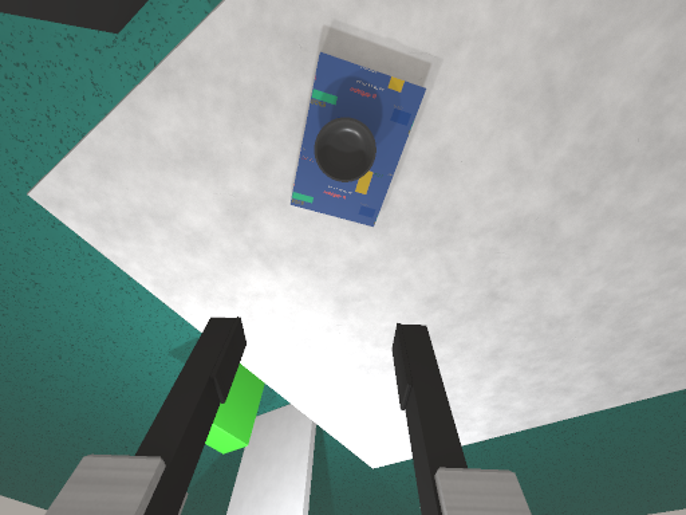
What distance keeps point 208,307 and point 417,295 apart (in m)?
0.399

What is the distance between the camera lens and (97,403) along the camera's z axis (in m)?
1.827

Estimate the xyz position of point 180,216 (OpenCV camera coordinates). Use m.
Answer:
(-0.255, -0.064, 0.446)

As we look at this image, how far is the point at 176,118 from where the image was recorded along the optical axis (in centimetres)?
37.1

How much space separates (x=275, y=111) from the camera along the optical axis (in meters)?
0.365

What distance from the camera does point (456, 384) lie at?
0.668 meters

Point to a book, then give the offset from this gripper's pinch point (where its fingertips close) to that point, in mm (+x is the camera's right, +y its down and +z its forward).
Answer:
(371,106), offset (47, -220, 214)

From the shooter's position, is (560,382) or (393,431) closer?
(560,382)

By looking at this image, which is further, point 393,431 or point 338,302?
point 393,431

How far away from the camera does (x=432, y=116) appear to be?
365mm

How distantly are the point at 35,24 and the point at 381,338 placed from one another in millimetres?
1273

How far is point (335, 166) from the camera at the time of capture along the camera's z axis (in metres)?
0.380

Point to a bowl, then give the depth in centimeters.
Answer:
[345,149], 37.1 centimeters

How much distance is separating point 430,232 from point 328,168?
0.638ft

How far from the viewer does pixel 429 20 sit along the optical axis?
0.314 m

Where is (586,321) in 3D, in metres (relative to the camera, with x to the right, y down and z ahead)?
(0.475, 0.124, 0.554)

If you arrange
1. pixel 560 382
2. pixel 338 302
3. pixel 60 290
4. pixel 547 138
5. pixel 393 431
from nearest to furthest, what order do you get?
pixel 547 138
pixel 338 302
pixel 560 382
pixel 393 431
pixel 60 290

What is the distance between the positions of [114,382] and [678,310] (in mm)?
2414

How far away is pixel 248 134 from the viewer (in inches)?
14.96
